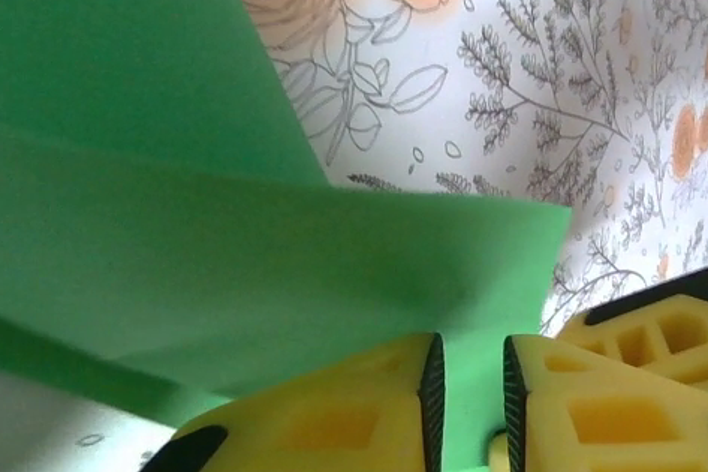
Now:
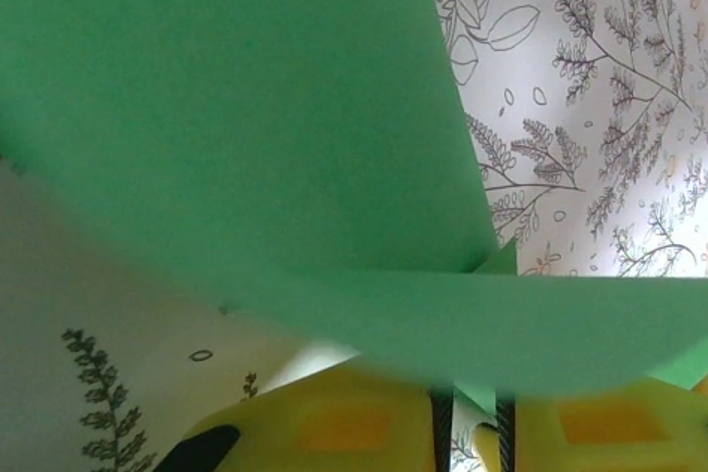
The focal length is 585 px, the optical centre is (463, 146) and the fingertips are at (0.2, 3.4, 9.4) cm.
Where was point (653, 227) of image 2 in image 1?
[593, 257]
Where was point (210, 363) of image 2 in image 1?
[102, 445]
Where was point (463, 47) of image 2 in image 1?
[363, 114]
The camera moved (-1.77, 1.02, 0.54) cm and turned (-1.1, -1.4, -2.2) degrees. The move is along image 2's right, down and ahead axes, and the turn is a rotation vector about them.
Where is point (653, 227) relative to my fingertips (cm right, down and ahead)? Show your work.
Same point in image 1: (593, 257)
Lens distortion: small
With the camera's turn undone = (593, 257) rotated by (1.1, 1.4, 2.2) degrees = (603, 251)
Disparity in x = 603 - 653 = -50 px
Pixels from centre = 603 - 463 = 140 px
Depth = (focal length · move right - pixels from centre · move ahead) / disparity = (585 · (-1.77) - 140 · 0.54) / (-50) = (-1035.45 - 75.6) / (-50) = -1111.05 / (-50) = 22.2 cm
Right of the camera = (x - centre x) · depth / focal length = (653 - 463) · 22.2 / 585 = 7.2 cm
Down from the camera = (y - centre y) · depth / focal length = (227 - 146) · 22.2 / 585 = 3.1 cm
Offset = (right, down, depth) - fingertips = (7.2, 3.1, 22.2) - (0.2, 3.4, 9.4) = (7.0, -0.3, 12.8) cm
Between the fingers? no
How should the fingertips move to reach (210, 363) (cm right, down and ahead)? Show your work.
Same point in image 1: (102, 445)
Lens distortion: small
With the camera's turn undone = (102, 445) rotated by (1.1, 1.4, 2.2) degrees = (114, 413)
Disparity in x = 114 - 210 = -96 px
Pixels from centre = 114 - 463 = -349 px
Depth = (focal length · move right - pixels from centre · move ahead) / disparity = (585 · (-1.77) - (-349) · 0.54) / (-96) = (-1035.45 - (-188.46)) / (-96) = -846.99 / (-96) = 8.8 cm
Right of the camera = (x - centre x) · depth / focal length = (210 - 463) · 8.8 / 585 = -3.8 cm
Down from the camera = (y - centre y) · depth / focal length = (363 - 146) · 8.8 / 585 = 3.3 cm
Offset = (right, down, depth) - fingertips = (-3.8, 3.3, 8.8) - (0.2, 3.4, 9.4) = (-4.0, -0.1, -0.6) cm
Between the fingers? maybe
